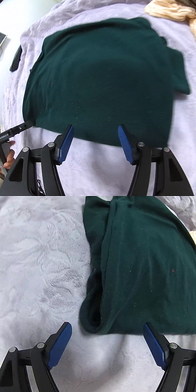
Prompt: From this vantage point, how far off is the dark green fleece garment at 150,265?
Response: 12.5 cm

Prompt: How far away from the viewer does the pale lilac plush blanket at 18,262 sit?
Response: 9.7 cm

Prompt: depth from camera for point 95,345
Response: 10.4 cm

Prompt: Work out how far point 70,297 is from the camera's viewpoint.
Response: 10.8 cm

